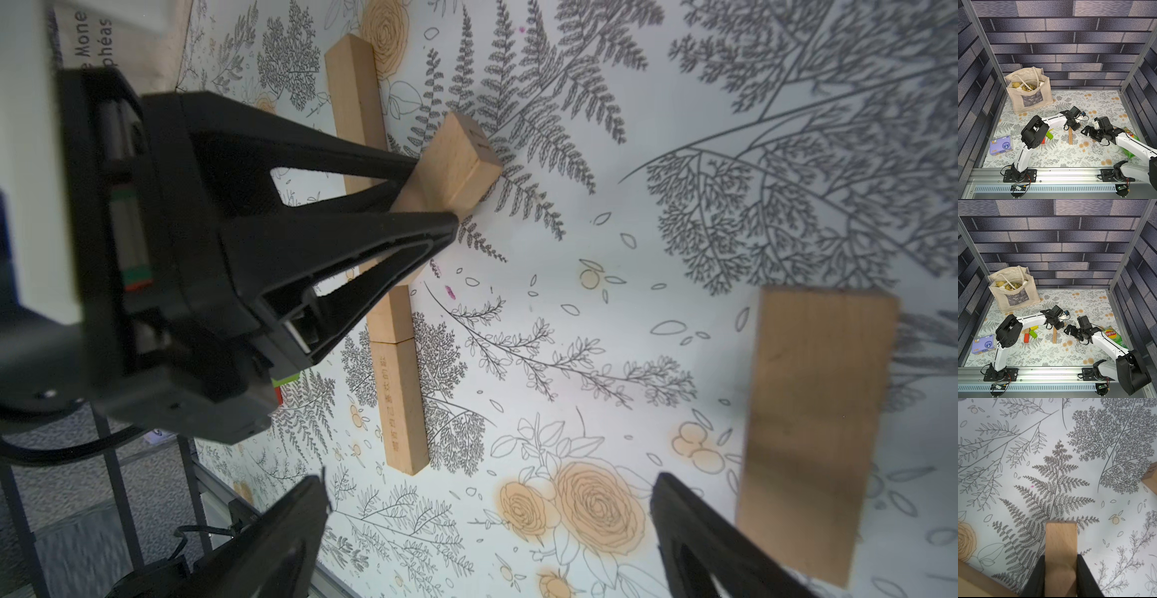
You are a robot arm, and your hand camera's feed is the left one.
In the camera's picture, would you move the gripper up or down to point at the loose tan block near <814, 424>?
Up.
the depth at the loose tan block near <814, 424> (mm)? A rough figure will do.
About 90 millimetres.
Does reaching the loose tan block near <814, 424> mean moving the hand left or right?
Right.
